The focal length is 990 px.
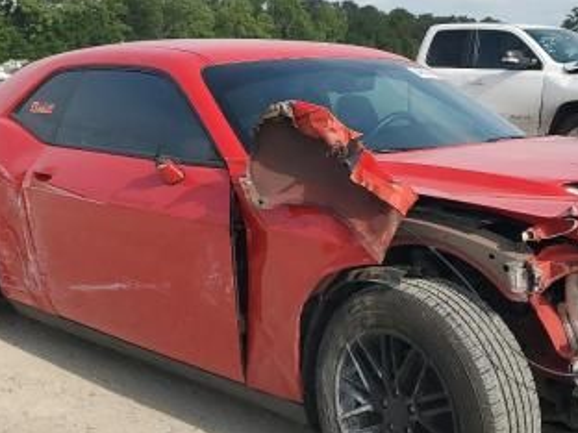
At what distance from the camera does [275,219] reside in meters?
3.36

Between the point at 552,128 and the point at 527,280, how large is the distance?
8.97 meters

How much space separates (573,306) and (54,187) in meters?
2.45

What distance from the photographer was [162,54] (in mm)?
4243

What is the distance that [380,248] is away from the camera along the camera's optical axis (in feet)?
9.81

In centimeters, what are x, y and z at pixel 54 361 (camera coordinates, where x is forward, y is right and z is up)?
(489, -113, -70)

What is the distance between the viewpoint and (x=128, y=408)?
423 centimetres

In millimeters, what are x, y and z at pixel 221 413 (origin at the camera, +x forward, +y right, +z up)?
(4139, -278, -819)

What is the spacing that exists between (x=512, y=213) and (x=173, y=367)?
1655mm

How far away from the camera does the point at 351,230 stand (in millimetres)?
3088

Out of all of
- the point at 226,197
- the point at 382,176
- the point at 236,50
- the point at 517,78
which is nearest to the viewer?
the point at 382,176

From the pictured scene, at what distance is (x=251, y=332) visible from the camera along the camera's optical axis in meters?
3.51

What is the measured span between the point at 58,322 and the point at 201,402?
0.81 metres

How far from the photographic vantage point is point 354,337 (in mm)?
3090

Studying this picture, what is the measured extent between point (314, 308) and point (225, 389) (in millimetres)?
621

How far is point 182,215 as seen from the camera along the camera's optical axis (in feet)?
12.1

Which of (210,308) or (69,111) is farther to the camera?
(69,111)

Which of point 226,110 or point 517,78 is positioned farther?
point 517,78

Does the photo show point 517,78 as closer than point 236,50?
No

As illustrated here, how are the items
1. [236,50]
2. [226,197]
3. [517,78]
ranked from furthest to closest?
1. [517,78]
2. [236,50]
3. [226,197]

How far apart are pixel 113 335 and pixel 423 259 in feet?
5.33

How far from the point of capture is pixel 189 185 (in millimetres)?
3700

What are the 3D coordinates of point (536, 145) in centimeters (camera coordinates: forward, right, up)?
(394, 100, 29)
